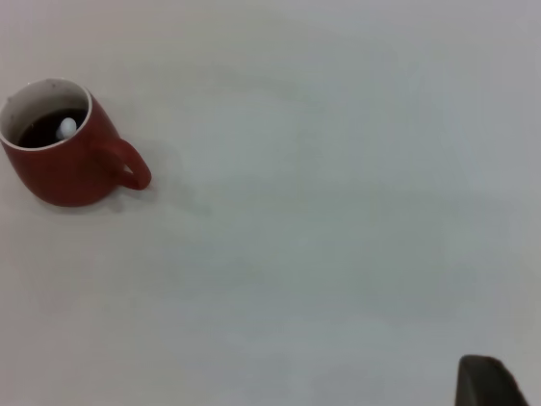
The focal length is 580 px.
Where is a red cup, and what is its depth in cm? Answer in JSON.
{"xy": [73, 172], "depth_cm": 52.3}
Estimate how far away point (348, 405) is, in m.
0.467
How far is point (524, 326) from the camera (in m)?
0.502
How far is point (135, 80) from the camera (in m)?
0.629
